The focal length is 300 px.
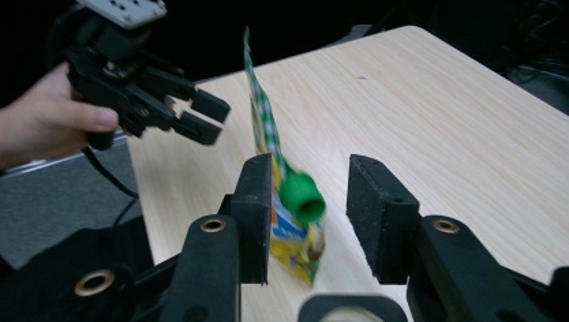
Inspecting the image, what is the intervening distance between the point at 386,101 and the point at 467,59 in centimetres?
21.2

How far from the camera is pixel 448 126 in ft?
1.40

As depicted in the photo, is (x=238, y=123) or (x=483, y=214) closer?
(x=483, y=214)

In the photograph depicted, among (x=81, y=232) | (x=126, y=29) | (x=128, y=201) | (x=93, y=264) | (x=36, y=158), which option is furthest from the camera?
(x=128, y=201)

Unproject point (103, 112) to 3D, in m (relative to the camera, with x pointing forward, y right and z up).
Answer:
(0.245, -0.150, 0.040)

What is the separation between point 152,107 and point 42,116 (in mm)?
90

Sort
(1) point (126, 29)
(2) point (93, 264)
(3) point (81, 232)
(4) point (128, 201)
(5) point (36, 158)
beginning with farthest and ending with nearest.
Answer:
(4) point (128, 201)
(3) point (81, 232)
(2) point (93, 264)
(5) point (36, 158)
(1) point (126, 29)

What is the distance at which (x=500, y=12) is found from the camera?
122.2cm

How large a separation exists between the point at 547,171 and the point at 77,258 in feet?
2.00

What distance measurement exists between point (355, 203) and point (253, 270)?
0.04 meters

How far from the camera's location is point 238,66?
1331mm

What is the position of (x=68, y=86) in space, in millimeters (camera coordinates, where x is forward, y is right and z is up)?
(260, -190, 66)

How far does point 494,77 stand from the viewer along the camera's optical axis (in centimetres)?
50.1

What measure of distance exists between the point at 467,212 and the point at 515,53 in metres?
1.58

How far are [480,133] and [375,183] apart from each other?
424 millimetres

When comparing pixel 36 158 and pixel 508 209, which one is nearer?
pixel 36 158

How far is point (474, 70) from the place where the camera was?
0.52m

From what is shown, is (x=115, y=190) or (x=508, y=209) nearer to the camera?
(x=508, y=209)

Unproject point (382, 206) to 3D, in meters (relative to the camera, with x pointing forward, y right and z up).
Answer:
(0.074, 0.024, -0.011)

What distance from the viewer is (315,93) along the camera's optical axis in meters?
0.48

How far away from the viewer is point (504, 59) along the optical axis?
1432 mm

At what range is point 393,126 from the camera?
0.43 metres

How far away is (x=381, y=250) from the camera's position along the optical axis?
0.08 m
